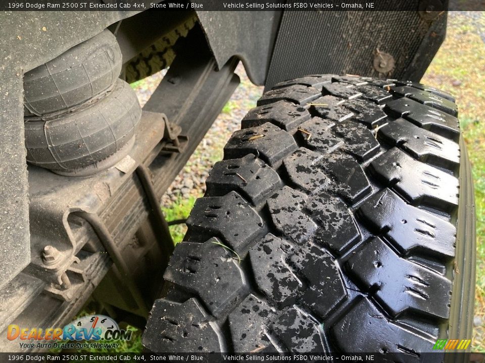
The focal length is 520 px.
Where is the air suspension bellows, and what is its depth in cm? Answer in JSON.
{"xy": [80, 110], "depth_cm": 60.4}
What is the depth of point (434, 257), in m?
0.584
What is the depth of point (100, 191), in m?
0.647
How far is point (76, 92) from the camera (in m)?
0.571
